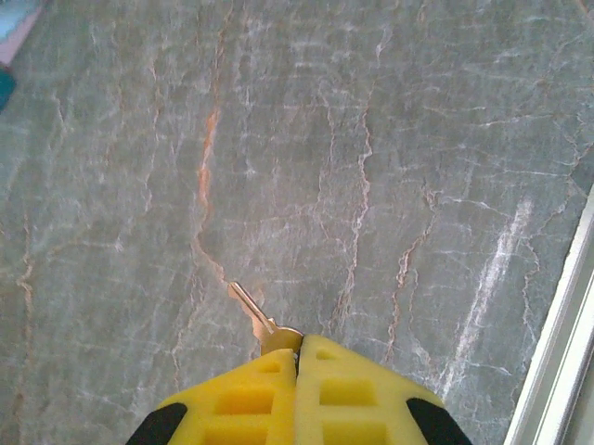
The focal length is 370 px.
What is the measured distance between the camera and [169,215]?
0.190m

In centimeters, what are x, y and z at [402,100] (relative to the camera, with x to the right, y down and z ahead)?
(5.8, -6.5, 19.4)

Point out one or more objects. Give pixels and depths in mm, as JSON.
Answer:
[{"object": "metal rail", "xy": [557, 324], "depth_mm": 164}, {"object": "small silvery-pink key", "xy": [252, 316], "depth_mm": 177}]

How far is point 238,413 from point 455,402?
0.132m

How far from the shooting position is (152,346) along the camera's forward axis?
0.580ft

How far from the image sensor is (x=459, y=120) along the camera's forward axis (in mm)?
189

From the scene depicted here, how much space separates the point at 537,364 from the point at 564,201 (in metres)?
0.079

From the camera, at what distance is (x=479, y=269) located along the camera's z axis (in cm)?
17.3

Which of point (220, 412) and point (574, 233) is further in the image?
point (574, 233)

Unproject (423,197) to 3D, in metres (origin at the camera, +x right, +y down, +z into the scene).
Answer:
(0.066, -0.013, 0.182)

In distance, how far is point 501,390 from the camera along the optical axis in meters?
0.161

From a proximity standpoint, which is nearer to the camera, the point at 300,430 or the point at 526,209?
the point at 300,430

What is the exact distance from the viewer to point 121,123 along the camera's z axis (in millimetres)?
204

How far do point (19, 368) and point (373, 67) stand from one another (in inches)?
9.46

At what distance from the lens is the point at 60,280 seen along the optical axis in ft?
0.614

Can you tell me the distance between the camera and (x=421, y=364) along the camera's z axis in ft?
0.545

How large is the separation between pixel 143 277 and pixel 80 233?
4.4 cm

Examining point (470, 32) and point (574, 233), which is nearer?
point (574, 233)
